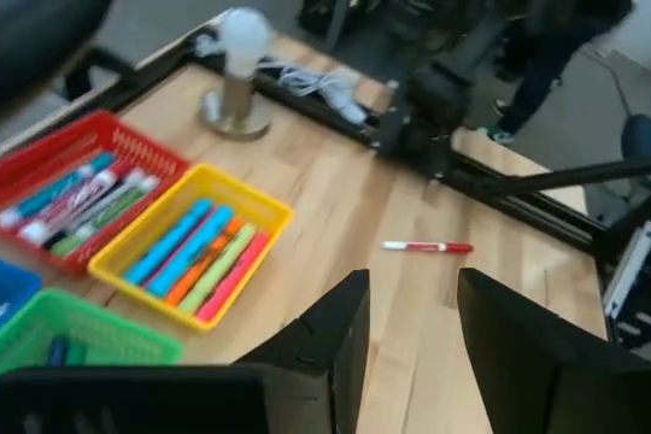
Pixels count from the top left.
Prompt: To push the blue marker at pixel (147, 264) off the nearer of the photo's left and right edges, which side of it do I poke, right or left?
Response: Right.

Prompt: Because of the blue bin at pixel (16, 282), which side of the frame is the safe lane, right or left?
Response: Right.

